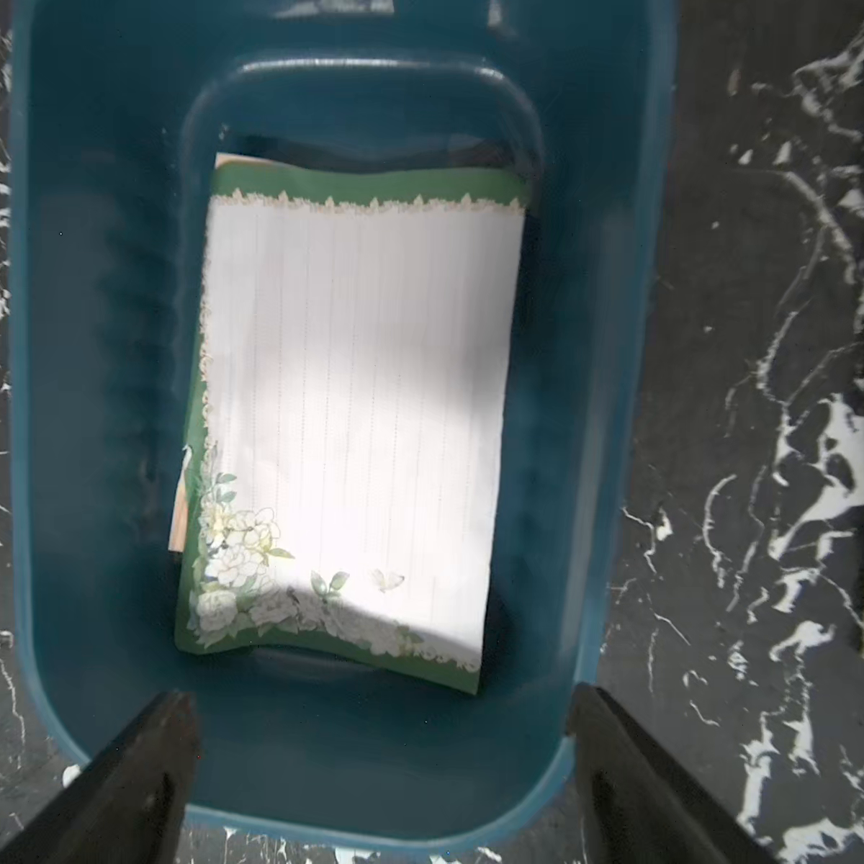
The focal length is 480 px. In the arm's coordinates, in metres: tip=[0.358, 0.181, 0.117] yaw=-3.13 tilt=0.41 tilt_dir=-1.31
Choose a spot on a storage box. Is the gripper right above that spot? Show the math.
Storage box: at (71, 375)
Where the gripper would land: (411, 568)
Offset right in the picture ~ -0.103 m
Offset up in the picture ~ 0.064 m
Picture right, in the arm's axes = (cos(yaw), sin(yaw)) = (cos(-3.13), sin(-3.13)) = (-1.000, -0.012)
Picture up, in the arm's axes = (-sin(yaw), cos(yaw)) = (0.012, -1.000)
Move = offset right * picture right + offset up * picture up = -0.103 * (-1.000, -0.012) + 0.064 * (0.012, -1.000) = (0.104, -0.063) m
Target = tip + move = (0.358, 0.181) + (0.104, -0.063) = (0.462, 0.118) m
Length of the move = sqrt(0.104**2 + (-0.063)**2) = 0.122 m
Lined up (within 0.02 m)? 0.122 >= 0.02, so no
